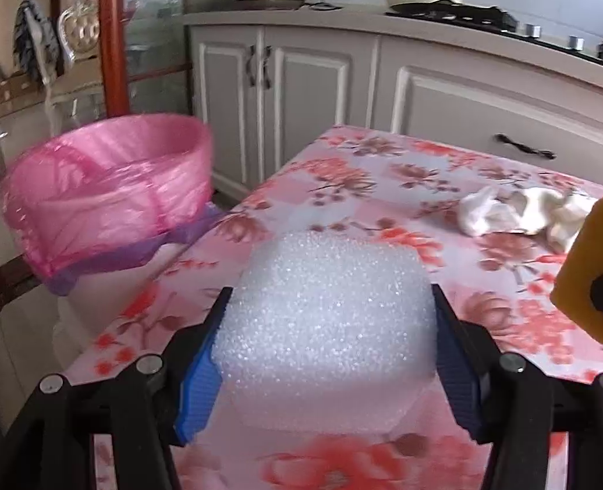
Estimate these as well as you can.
Q1. Which of the two, the spot at [27, 283] or the spot at [474, 135], is further from the camera? Reply in plain English.
A1. The spot at [27, 283] is the more distant one.

Q2. Calculate the distance from the spot at [256, 338] to the spot at [599, 10]. Reply in plain English.
A2. Somewhere around 1.302 m.

Q3. I need to know: is the spot at [181, 312] over 0.5 m from the camera?
A3. no

Q4. I'd like the distance from the camera to the spot at [92, 299]. Reply in plain English.
A4. That's 0.305 m.

Q5. For the log: distance between the spot at [181, 312] and the spot at [27, 283]? Reply in plain English.
A5. Around 1.250 m, point to point.

Q6. Tell which is farther away: the spot at [256, 338] or the spot at [599, 10]. Reply in plain English.
A6. The spot at [599, 10] is more distant.

